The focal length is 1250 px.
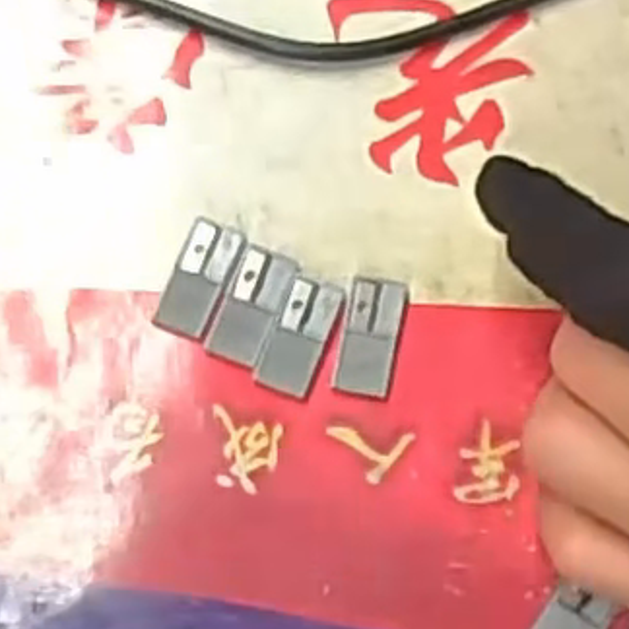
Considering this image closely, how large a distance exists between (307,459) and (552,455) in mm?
59

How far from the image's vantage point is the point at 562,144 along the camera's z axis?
0.312m

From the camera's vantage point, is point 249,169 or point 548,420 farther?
point 249,169

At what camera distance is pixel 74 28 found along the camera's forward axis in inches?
12.50

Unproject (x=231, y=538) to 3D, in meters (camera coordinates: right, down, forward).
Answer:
(-0.019, 0.051, 0.282)

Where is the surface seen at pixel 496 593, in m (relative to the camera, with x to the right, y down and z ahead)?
(0.040, 0.062, 0.279)

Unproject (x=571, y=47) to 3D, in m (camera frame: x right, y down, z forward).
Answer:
(0.065, -0.067, 0.318)

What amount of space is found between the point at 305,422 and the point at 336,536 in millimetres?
27

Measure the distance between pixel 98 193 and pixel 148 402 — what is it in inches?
2.15

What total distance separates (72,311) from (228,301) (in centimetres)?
3.7

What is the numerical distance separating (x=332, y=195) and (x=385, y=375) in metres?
0.048

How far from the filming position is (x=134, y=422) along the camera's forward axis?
0.948 ft

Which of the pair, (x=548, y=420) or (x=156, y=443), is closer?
(x=548, y=420)

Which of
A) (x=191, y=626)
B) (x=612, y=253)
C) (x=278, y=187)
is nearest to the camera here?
(x=612, y=253)

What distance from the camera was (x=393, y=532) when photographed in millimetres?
283

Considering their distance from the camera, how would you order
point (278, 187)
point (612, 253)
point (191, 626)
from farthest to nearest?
1. point (278, 187)
2. point (191, 626)
3. point (612, 253)

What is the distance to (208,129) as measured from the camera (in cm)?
31.0

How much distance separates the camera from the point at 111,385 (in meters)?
0.291

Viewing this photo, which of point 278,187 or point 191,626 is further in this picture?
point 278,187

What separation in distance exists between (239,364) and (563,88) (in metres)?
0.108

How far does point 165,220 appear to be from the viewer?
0.992 ft

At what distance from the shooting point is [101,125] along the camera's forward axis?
12.22 inches

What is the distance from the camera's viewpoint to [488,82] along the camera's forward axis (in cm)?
31.5
